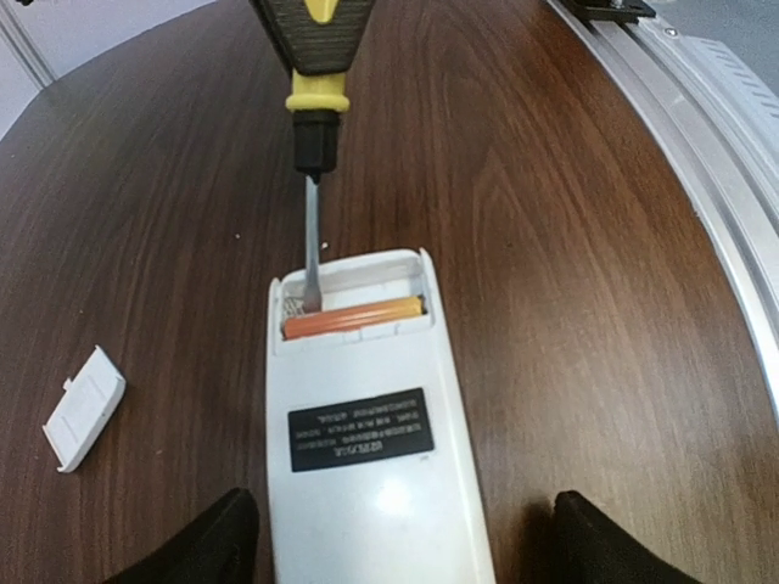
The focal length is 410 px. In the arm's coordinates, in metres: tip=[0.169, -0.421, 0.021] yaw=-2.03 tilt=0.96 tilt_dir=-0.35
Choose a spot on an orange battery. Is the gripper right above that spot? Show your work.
Orange battery: at (356, 316)
Going straight down, the gripper lands at: (404, 515)
Error right in the image ≈ -0.013 m
Error up in the image ≈ 0.054 m
Image right, in the arm's axes = (cos(yaw), sin(yaw)) = (cos(-2.03), sin(-2.03)) = (-0.443, -0.896)
Image up, in the arm's axes = (-sin(yaw), cos(yaw)) = (0.896, -0.443)
Move = error right × image right + error up × image up = -0.013 × (-0.443, -0.896) + 0.054 × (0.896, -0.443) = (0.054, -0.012) m
Goal = tip + move = (0.169, -0.421) + (0.054, -0.012) = (0.223, -0.433) m
Length of the move = √(0.054² + (-0.012)²) = 0.055 m
Lined up (within 0.02 m)? 0.055 ≥ 0.02, so no
